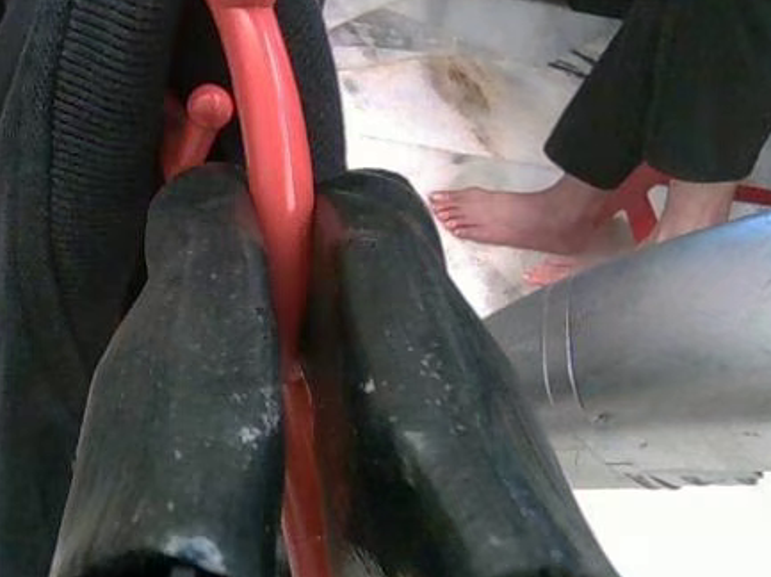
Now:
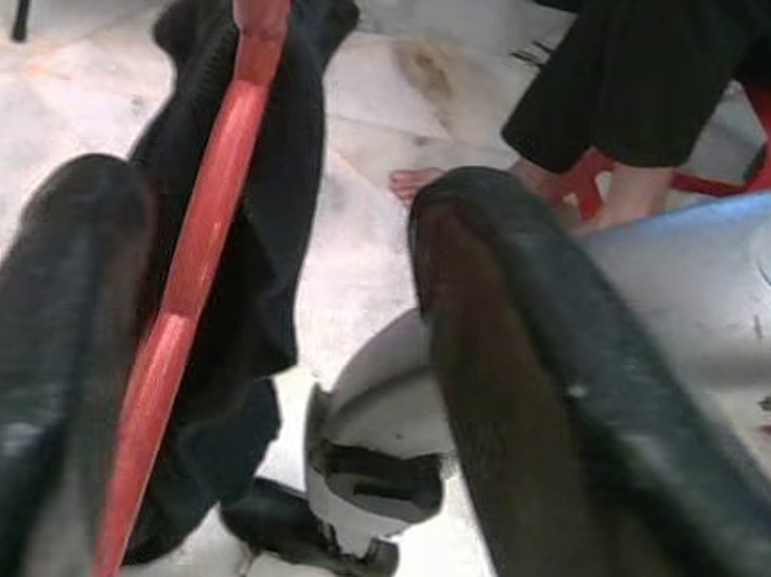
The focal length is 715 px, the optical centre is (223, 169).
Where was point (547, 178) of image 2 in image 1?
[595, 195]
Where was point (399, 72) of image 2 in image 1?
[432, 88]
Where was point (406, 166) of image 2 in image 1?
[444, 186]
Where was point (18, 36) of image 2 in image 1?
hidden
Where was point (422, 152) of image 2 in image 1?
[460, 170]
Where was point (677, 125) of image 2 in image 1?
[736, 135]
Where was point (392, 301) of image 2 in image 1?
hidden
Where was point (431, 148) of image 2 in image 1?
[470, 166]
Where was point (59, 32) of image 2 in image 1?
hidden
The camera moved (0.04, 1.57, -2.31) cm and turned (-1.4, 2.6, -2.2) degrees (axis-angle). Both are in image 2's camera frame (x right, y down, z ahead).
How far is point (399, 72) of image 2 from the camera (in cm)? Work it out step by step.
In image 1: (432, 88)
Lens distortion: small
Corrected for the turn = (432, 88) rotated by (1.4, -2.6, 2.2) degrees = (401, 79)
Shift in y = 79 - 72 = 7 px, too small to triangulate
Estimated depth ≈ 127.2 cm
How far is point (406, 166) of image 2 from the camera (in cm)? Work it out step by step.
In image 1: (444, 186)
Lens distortion: small
Corrected for the turn = (444, 186) rotated by (1.4, -2.6, 2.2) degrees = (408, 176)
Shift in y = 176 - 166 = 10 px
Pixels from centre = 176 - 169 = 7 px
Depth = (focal length * move down - pixels from centre * move ahead) / shift = (715 * 1.57 - 7 * (-2.31)) / 10 = (1122.55 - (-16.17)) / 10 = 1138.72 / 10 = 113.9 cm
